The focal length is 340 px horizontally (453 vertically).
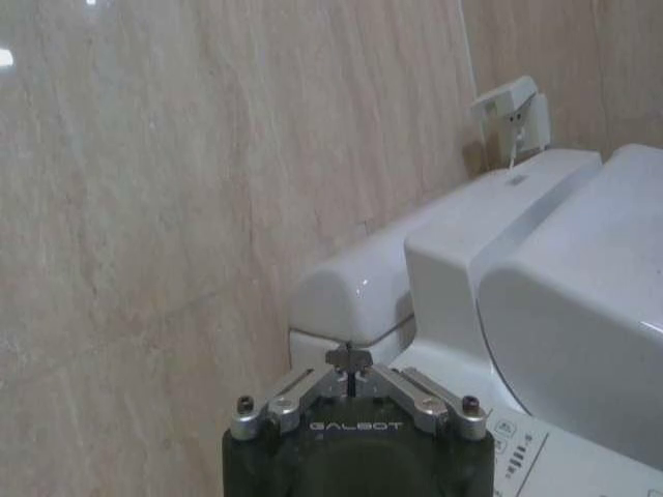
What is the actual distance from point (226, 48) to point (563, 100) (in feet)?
2.283

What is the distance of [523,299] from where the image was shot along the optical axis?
242 mm

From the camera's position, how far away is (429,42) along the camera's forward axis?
2.369 ft

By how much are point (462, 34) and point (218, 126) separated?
0.659 meters

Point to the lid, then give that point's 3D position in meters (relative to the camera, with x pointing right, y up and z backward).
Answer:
[580, 312], at (0.162, -0.029, -0.219)

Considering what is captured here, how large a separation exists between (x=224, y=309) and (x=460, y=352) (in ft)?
0.918

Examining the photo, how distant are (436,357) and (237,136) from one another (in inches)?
12.91

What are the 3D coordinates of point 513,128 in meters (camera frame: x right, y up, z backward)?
(0.408, 0.213, -0.761)

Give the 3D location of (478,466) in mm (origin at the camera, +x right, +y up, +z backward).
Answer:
(50, -55, -116)

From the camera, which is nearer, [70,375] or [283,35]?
[70,375]

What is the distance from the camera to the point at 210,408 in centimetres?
40.2

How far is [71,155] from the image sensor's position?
349 millimetres

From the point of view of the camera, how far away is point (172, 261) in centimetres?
39.3

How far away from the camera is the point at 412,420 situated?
133mm

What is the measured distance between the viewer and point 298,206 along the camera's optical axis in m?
0.496

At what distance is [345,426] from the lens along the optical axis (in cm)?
13.1

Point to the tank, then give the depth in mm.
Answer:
(352, 300), 349 mm

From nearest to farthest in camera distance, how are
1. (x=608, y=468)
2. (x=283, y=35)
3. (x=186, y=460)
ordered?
(x=608, y=468), (x=186, y=460), (x=283, y=35)

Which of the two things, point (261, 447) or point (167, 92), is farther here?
point (167, 92)
